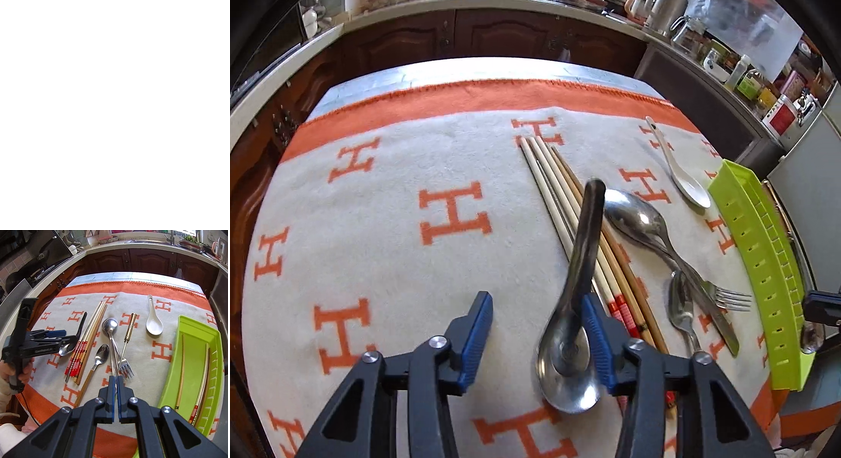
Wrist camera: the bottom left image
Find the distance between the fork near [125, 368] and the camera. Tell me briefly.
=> The fork near [125, 368] sits about 8.2 inches away.
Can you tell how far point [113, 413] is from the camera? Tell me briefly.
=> The depth is 2.6 inches.
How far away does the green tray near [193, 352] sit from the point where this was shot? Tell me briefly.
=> It's roughly 7.6 inches from the lens.
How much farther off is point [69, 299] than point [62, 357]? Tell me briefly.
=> Looks like 5.2 inches.
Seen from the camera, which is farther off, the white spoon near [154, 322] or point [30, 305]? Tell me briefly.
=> It would be the white spoon near [154, 322].
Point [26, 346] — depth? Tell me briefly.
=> The depth is 5.6 inches.
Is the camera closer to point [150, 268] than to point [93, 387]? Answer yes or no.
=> No.
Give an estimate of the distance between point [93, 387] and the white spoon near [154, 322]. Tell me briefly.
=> Roughly 8.0 inches.
